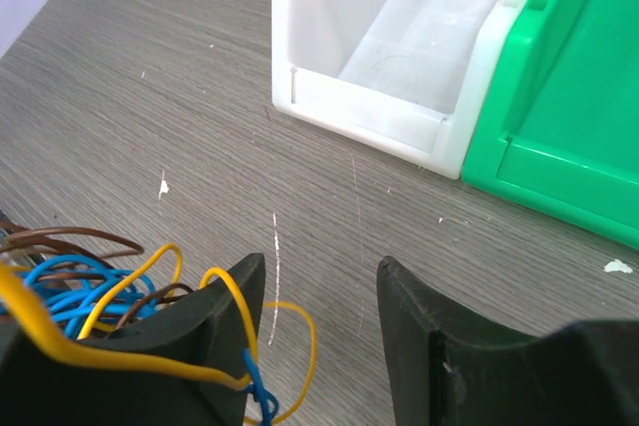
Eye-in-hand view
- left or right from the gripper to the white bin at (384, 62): right
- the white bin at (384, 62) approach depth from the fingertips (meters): 0.16
